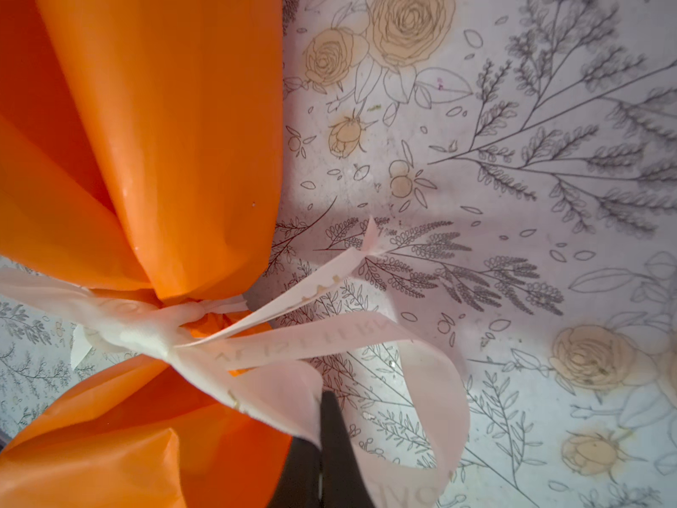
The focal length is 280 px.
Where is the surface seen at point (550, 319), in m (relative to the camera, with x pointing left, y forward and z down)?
(-0.091, 0.130, 0.026)

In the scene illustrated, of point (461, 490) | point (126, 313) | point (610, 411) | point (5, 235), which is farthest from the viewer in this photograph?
point (461, 490)

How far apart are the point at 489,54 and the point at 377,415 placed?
0.173 m

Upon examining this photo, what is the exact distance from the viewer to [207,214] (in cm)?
10.7

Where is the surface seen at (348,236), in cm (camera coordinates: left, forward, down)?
(-0.5, 15.4, -0.9)

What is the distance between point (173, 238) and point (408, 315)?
4.42 inches

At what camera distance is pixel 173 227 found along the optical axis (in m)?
0.099

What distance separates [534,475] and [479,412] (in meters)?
0.033

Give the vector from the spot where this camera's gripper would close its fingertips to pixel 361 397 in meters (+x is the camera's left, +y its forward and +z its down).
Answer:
(-0.019, 0.067, 0.026)

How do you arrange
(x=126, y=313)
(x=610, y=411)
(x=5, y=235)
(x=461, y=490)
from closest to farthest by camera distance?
(x=5, y=235)
(x=126, y=313)
(x=610, y=411)
(x=461, y=490)

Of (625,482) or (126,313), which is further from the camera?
(625,482)

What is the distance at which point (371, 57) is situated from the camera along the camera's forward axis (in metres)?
0.141

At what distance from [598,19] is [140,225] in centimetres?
18.5

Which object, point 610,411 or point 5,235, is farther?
point 610,411

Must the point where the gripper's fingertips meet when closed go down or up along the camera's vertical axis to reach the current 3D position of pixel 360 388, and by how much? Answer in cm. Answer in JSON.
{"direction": "down", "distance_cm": 2.1}

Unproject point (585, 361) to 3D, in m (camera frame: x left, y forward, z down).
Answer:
(-0.103, 0.127, 0.042)

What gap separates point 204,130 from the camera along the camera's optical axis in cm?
9.5

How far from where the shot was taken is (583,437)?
131mm

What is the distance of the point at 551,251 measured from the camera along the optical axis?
12.7 cm

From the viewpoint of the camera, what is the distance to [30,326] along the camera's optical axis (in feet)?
0.892

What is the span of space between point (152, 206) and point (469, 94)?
0.137 m

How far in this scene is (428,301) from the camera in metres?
0.145

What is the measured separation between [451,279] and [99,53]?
5.93 inches

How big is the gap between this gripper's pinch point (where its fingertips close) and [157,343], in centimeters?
6.1

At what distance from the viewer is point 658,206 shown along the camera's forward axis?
11.5 cm

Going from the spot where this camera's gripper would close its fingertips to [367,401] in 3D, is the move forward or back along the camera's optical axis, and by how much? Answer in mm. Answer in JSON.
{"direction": "forward", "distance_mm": 66}
